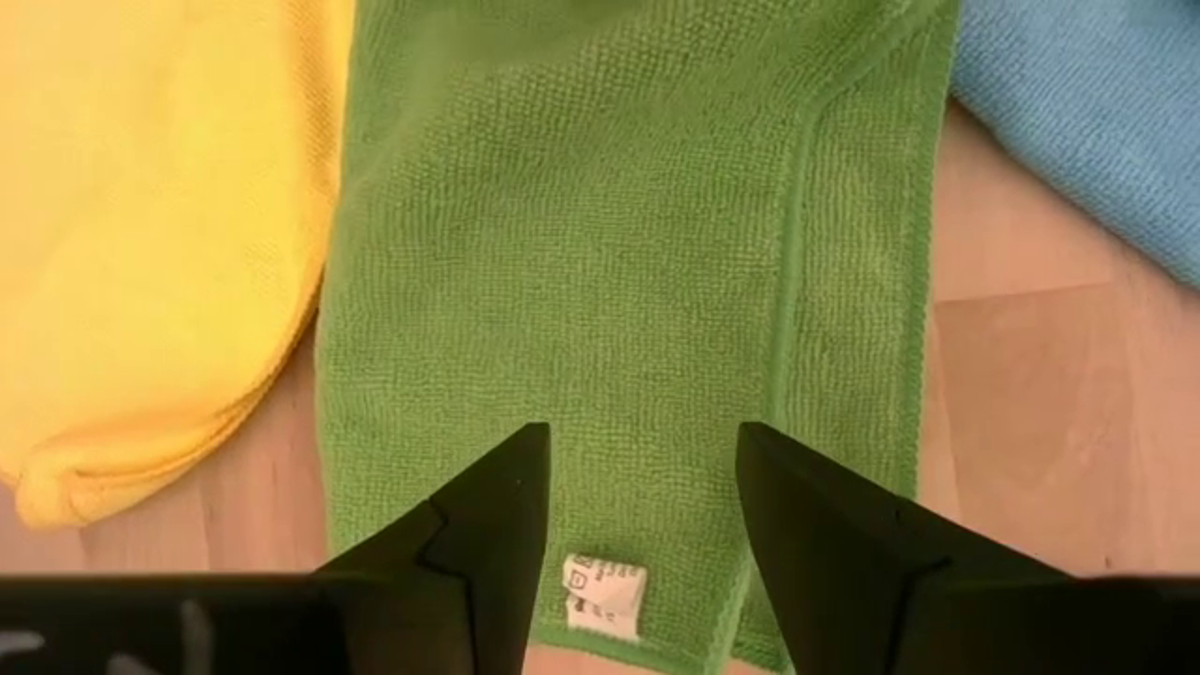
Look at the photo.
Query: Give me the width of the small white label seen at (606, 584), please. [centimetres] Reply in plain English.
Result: The estimated width of the small white label seen at (606, 584) is 2.0cm.
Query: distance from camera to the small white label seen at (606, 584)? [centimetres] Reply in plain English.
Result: The small white label seen at (606, 584) lies at roughly 16.8cm from the camera.
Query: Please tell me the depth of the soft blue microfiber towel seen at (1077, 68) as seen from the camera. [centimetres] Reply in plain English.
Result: The range from the camera to the soft blue microfiber towel seen at (1077, 68) is 16.1cm.
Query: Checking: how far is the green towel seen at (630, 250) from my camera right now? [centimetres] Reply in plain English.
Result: The green towel seen at (630, 250) appears at a camera distance of 16.5cm.
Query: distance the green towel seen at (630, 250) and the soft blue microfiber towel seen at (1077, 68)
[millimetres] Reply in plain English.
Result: Measured point to point, the green towel seen at (630, 250) and the soft blue microfiber towel seen at (1077, 68) are 128mm apart.
